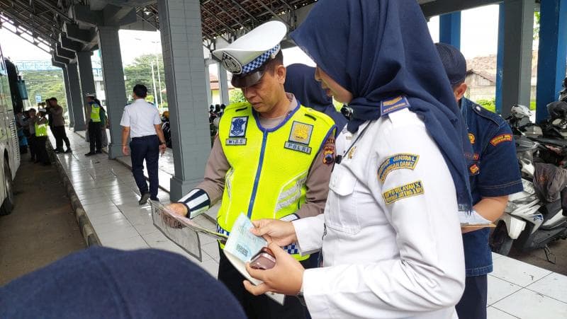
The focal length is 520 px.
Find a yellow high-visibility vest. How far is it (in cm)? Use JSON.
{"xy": [268, 162], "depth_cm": 202.7}
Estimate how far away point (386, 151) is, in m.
1.339
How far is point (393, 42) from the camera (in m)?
1.343
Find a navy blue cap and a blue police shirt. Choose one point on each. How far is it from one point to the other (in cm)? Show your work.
Navy blue cap: pixel (452, 63), depth ≈ 196.1 cm
Blue police shirt: pixel (487, 175), depth ≈ 198.5 cm
Gap across the image ≈ 45.2 cm
Depth gap = 198.5 - 196.1 = 2.4 cm
Straight-line distance = √(gap across the image² + depth gap²) = √(45.2² + 2.4²) = 45.3 cm
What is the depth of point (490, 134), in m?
1.966
